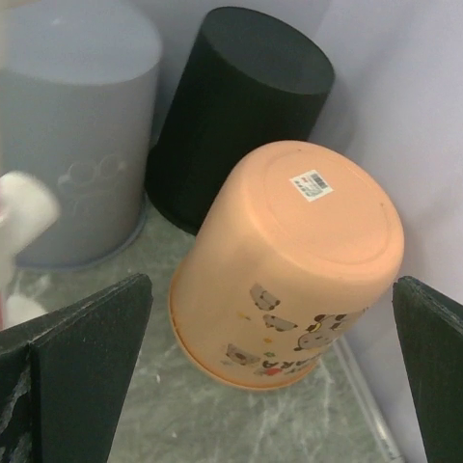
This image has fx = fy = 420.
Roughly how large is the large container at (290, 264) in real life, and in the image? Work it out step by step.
Physical span ≈ 31.2 cm
Edges: (225, 383), (348, 160)
Apparent span = √((348 - 225)² + (383 - 160)²) = 255 px
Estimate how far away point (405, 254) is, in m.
0.576
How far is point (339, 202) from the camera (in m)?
0.447
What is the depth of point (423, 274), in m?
0.554
